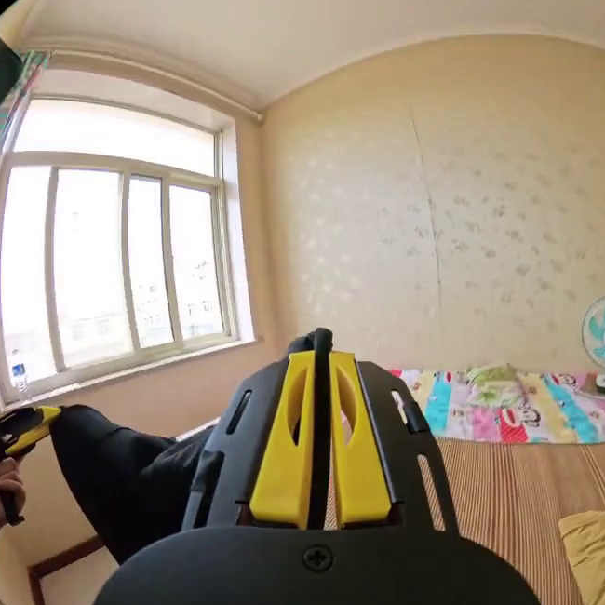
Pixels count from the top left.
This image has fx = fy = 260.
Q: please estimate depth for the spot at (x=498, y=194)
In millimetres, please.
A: Roughly 1308 mm from the viewpoint.
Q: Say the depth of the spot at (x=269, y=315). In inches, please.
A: 91 in, roughly.
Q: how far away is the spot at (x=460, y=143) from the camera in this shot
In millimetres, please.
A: I'd say 1414 mm.
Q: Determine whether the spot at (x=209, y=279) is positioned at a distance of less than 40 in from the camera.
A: No.
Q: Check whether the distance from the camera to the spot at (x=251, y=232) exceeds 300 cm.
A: No.
